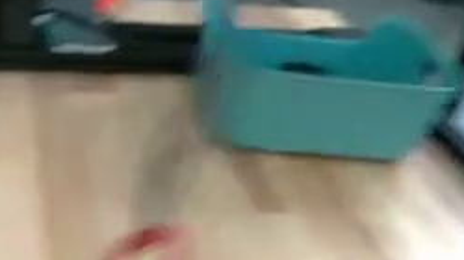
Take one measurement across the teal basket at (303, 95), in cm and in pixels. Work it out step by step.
Real size: about 19.9 cm
Edge pixels: (197, 69), (450, 98)
Apparent size = sqrt((450 - 197)^2 + (98 - 69)^2) = 255 px
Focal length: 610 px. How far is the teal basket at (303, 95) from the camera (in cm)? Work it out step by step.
Depth = focal length * real size / apparent size = 610 * 19.9 / 255 = 47.6 cm
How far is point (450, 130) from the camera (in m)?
0.54
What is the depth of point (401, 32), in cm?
55.2
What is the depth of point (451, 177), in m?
0.51
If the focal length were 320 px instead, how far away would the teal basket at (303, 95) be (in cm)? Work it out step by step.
Depth = focal length * real size / apparent size = 320 * 19.9 / 255 = 25.0 cm
